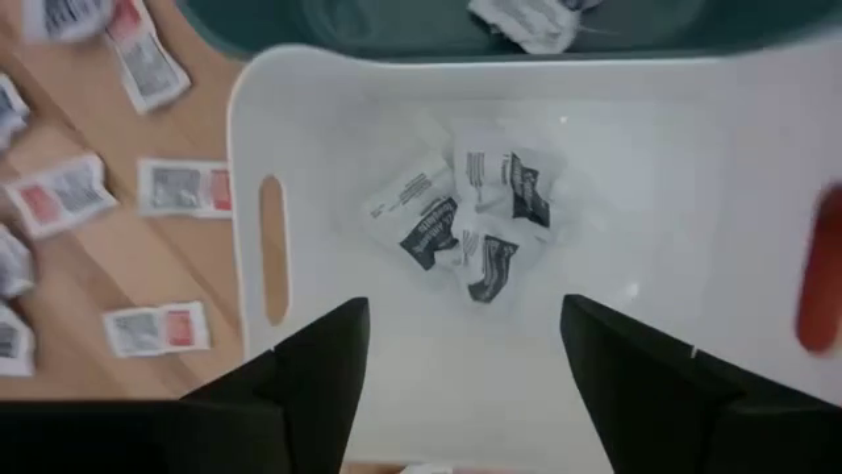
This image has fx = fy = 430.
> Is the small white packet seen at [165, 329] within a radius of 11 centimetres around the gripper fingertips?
no
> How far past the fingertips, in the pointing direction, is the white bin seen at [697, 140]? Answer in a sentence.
Projected onto the approach axis, the distance from the fingertips to the white bin seen at [697, 140] comes to 9.3 centimetres.
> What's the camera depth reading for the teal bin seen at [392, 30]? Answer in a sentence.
The range from the camera to the teal bin seen at [392, 30] is 19.3 centimetres.
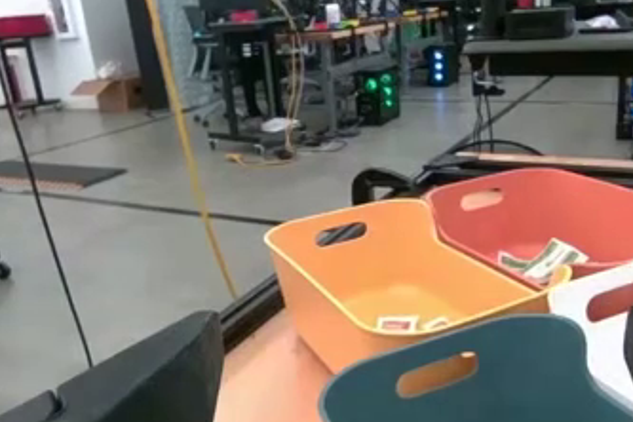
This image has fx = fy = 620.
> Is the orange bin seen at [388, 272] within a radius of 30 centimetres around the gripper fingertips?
no
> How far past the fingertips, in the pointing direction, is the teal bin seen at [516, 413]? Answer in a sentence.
Projected onto the approach axis, the distance from the fingertips to the teal bin seen at [516, 413] comes to 18.6 centimetres.
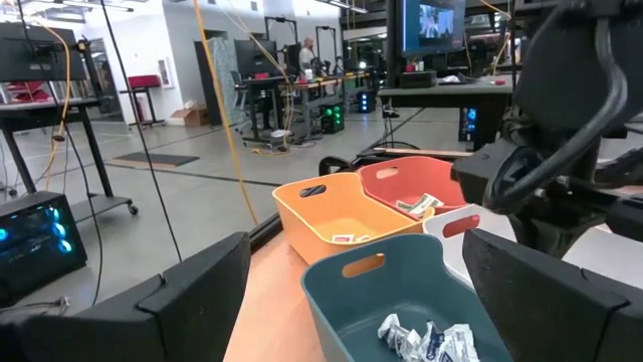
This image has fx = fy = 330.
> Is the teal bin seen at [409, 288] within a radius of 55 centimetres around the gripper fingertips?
yes
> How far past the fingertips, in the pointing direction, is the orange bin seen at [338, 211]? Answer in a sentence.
Projected onto the approach axis, the distance from the fingertips to the orange bin seen at [338, 211] comes to 38.7 centimetres.
